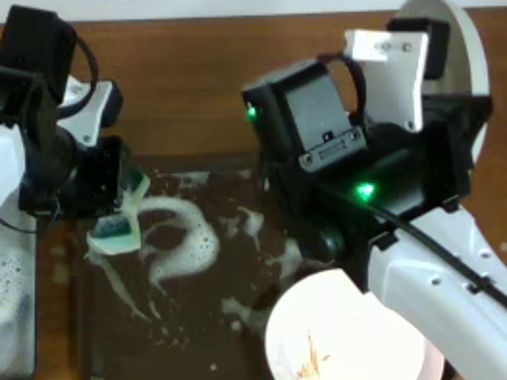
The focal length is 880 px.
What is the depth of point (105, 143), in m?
0.779
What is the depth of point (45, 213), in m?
0.795
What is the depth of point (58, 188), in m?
0.749
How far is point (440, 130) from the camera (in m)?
0.629
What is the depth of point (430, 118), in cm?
63.7
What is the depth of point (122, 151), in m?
0.779
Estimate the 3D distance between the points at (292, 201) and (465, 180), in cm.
13.2
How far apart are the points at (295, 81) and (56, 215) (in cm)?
29.7
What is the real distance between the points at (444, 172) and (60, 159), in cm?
30.5
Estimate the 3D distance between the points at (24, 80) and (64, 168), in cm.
12.7
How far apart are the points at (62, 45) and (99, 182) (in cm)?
12.2
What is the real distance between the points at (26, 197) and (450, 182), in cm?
37.2
